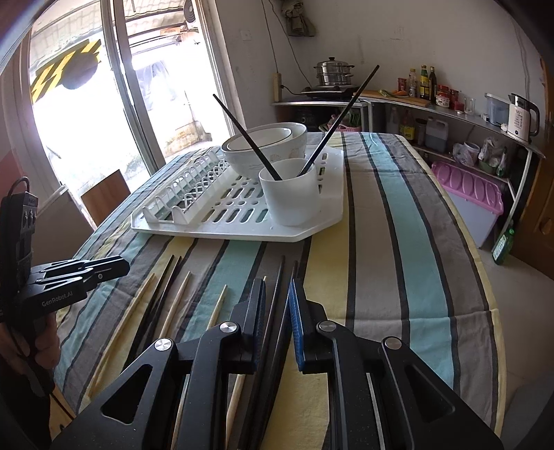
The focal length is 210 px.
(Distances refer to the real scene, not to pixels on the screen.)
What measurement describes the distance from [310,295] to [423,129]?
1483 millimetres

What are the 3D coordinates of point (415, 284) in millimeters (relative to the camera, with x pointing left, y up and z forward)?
(-139, -52, 174)

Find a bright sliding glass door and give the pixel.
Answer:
[104,104]

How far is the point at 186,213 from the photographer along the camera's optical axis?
0.309m

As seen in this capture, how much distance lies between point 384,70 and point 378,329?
5.564 ft

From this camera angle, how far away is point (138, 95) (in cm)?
84.5

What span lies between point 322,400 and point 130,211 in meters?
0.525

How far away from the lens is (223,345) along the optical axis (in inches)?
2.73

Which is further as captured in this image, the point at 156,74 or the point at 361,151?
the point at 156,74

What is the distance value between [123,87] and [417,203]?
1435 mm

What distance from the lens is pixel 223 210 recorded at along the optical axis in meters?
0.327

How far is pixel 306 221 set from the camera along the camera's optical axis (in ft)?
0.825

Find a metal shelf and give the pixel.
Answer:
[450, 114]

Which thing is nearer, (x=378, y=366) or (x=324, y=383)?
(x=378, y=366)

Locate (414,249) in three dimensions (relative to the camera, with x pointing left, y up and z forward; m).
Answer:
(-0.159, -0.020, 0.205)

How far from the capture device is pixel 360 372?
53mm

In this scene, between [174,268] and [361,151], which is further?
[361,151]

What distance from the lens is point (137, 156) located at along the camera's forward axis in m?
1.064

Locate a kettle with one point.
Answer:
[521, 118]

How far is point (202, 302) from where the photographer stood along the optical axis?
20.9 centimetres
